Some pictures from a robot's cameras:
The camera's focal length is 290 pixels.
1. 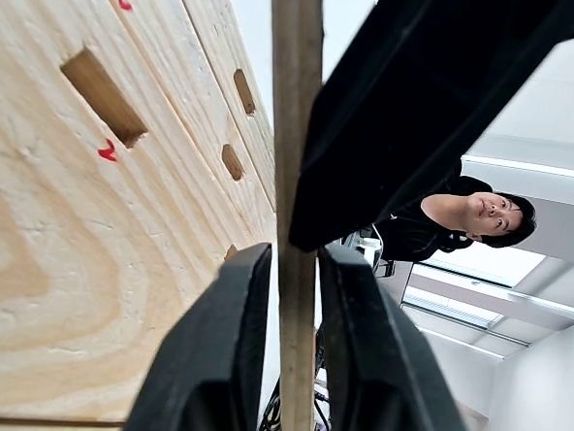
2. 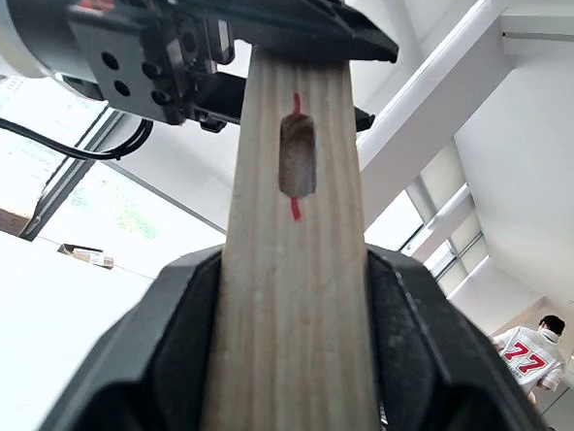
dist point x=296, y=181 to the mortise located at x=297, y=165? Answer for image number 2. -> It's about 6 millimetres.
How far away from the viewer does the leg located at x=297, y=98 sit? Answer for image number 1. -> 77 millimetres, roughly.
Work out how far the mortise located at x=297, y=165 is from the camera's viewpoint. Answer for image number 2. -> That's 105 millimetres.
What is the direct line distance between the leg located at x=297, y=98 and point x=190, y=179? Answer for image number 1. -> Roughly 103 millimetres.
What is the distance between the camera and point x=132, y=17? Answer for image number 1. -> 120 millimetres from the camera.
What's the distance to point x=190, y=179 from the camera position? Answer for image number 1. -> 163 millimetres from the camera.
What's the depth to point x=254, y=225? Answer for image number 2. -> Its depth is about 89 millimetres.
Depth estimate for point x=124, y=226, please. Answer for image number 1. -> The depth is 130 millimetres.
